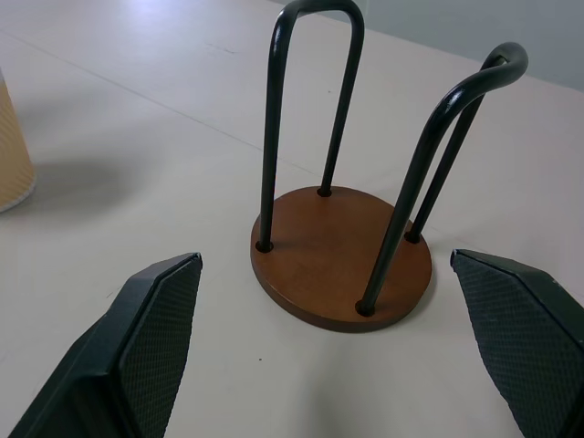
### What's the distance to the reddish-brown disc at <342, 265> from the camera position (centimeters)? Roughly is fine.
Approx. 20 centimeters

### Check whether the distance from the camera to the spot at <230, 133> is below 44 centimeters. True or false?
True

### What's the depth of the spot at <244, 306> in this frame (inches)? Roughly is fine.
Approx. 7 inches

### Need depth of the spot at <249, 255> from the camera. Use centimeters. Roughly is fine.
Approx. 20 centimeters

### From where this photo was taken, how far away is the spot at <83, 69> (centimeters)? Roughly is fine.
Approx. 36 centimeters

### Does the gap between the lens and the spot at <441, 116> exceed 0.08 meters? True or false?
True

